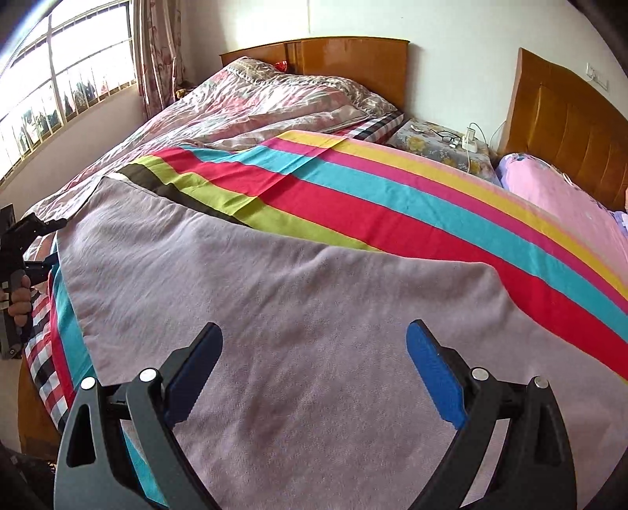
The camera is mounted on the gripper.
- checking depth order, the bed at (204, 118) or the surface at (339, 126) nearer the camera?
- the surface at (339, 126)
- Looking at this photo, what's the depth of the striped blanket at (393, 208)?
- about 26.9cm
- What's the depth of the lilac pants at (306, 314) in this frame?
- about 18.8cm
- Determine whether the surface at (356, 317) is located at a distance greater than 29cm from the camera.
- no
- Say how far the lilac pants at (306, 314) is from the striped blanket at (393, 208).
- about 16.4cm
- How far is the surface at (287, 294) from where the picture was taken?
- about 19.6cm
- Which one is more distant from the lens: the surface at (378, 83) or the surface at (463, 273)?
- the surface at (378, 83)
